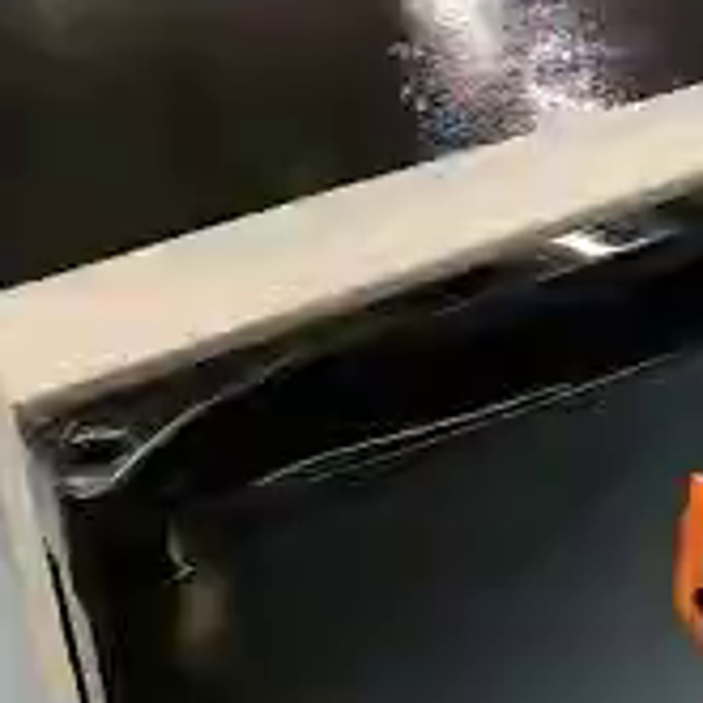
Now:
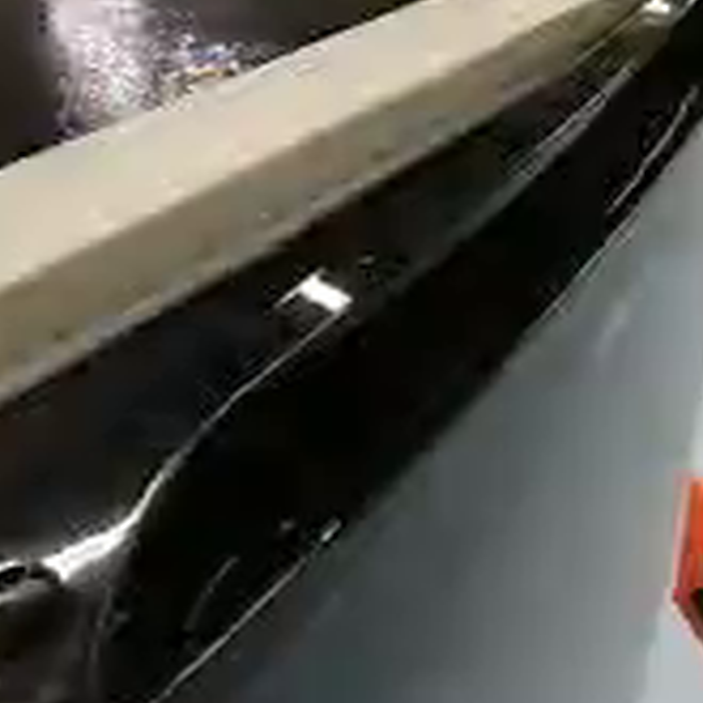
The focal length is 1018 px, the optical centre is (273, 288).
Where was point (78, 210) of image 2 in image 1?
[359, 251]
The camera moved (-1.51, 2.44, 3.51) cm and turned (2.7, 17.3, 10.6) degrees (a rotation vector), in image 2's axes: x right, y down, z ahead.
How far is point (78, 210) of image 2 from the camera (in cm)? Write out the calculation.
Same point in image 1: (359, 251)
Lens distortion: small
Corrected for the turn = (359, 251) rotated by (-2.7, -17.3, -10.6) degrees = (46, 312)
Shift in y = 312 - 210 = 102 px
Pixels from centre = 312 - 288 = 24 px
Depth = (focal length * move down - pixels from centre * move ahead) / shift = (1018 * 2.44 - 24 * 3.51) / 102 = (2483.92 - 84.24) / 102 = 2399.68 / 102 = 23.5 cm
